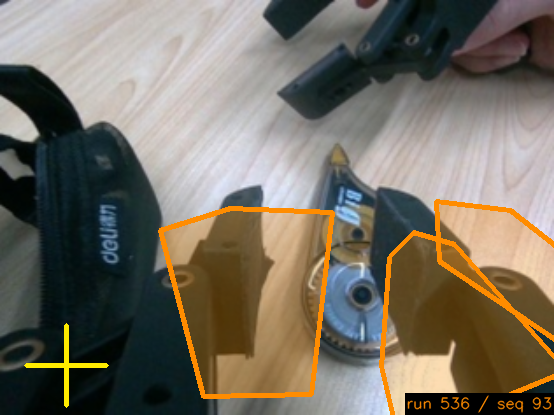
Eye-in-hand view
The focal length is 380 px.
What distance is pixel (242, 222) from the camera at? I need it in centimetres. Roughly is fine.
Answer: 9 centimeters
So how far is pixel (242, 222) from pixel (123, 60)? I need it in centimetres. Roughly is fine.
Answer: 21 centimeters
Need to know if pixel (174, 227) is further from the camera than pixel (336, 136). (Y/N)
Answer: N
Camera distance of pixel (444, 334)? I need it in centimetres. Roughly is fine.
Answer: 8 centimeters
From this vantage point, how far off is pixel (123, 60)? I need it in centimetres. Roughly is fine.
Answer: 25 centimeters
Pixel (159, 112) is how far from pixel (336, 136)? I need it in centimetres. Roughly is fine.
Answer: 10 centimeters
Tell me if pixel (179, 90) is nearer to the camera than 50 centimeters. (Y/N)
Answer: Y
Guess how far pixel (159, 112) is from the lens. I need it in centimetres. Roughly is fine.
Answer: 22 centimeters
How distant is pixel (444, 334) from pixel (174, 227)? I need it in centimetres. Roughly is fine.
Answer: 13 centimeters
